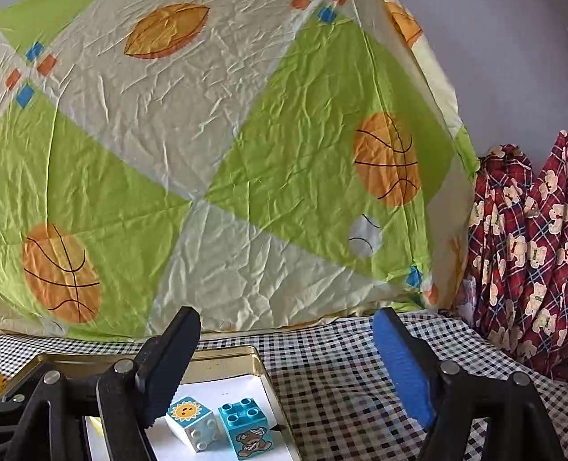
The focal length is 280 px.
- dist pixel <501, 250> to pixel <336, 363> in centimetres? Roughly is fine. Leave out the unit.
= 42
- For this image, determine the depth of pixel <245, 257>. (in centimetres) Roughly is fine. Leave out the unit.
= 38
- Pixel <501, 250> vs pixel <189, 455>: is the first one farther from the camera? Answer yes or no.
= Yes.
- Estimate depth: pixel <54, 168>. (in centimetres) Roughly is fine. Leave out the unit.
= 30
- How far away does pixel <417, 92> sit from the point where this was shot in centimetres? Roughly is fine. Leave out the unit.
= 46
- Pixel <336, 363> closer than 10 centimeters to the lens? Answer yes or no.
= No.
